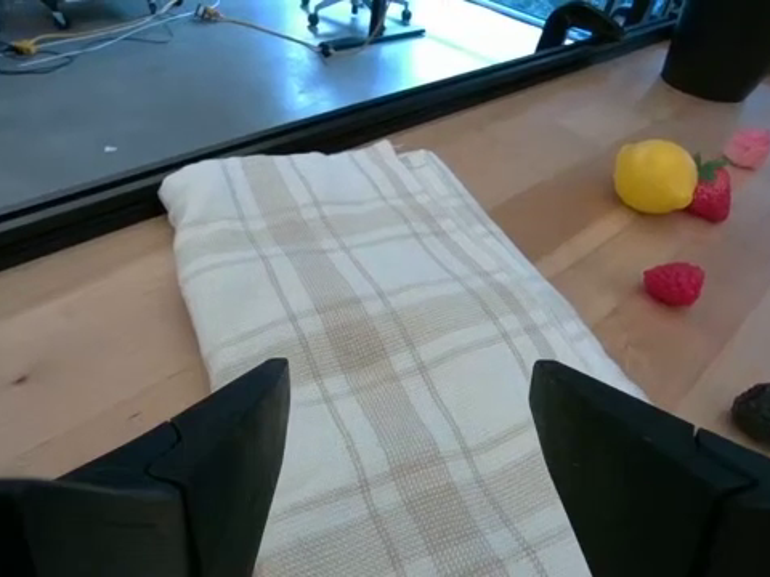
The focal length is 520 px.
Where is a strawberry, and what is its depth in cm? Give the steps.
Pixel: (674, 281)
Edge pixels: (673, 263), (673, 305)
Size in pixels = 305 − 263 = 42 px
Physical size ≈ 2.3 cm
Depth = focal length × physical size / size in pixels = 520 × 2.3 / 42 = 28.5 cm
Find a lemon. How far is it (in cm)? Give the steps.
Pixel: (656, 170)
Edge pixels: (656, 140), (656, 212)
Size in pixels = 212 − 140 = 72 px
Physical size ≈ 4.6 cm
Depth = focal length × physical size / size in pixels = 520 × 4.6 / 72 = 33.2 cm
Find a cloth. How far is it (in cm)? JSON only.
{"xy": [353, 273], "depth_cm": 24.7}
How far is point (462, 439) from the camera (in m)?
0.194
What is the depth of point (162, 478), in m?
0.061
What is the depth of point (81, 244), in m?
0.271
